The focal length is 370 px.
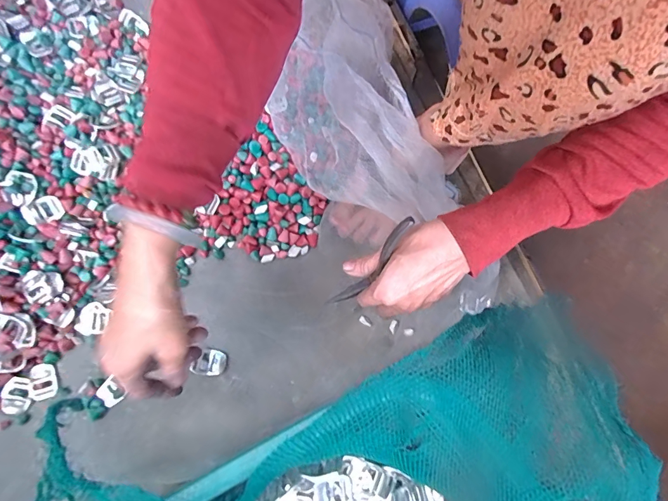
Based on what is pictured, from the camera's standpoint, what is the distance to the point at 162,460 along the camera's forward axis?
0.42 metres

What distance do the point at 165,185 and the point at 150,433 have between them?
32.0cm

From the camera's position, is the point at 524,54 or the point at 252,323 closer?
the point at 524,54

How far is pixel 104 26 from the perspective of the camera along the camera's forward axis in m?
0.54

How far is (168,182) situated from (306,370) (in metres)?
0.27

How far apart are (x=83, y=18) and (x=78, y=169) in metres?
0.22

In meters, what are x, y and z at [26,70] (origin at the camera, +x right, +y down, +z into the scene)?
(-0.398, -0.235, 0.513)

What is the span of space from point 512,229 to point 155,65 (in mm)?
277

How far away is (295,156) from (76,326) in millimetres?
335

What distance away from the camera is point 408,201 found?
386mm

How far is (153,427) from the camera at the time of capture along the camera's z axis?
438 millimetres

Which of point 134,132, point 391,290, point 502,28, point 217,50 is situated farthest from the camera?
point 134,132

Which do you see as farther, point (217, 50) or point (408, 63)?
point (408, 63)

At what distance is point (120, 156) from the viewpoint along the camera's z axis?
0.50 m

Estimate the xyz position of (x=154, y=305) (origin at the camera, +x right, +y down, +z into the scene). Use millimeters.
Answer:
(-125, 39, 270)

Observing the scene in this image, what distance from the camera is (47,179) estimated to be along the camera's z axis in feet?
1.59

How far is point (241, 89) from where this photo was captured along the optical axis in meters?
0.27

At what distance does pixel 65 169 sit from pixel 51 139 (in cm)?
4.1

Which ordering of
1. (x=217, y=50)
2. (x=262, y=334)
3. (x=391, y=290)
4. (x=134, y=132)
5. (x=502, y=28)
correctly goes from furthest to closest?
(x=134, y=132)
(x=262, y=334)
(x=391, y=290)
(x=217, y=50)
(x=502, y=28)

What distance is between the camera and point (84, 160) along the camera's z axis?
49.4 centimetres

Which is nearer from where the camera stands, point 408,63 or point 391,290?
point 391,290

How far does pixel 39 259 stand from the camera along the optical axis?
47.2 cm

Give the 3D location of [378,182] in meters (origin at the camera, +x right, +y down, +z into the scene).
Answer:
(0.049, -0.073, 0.399)
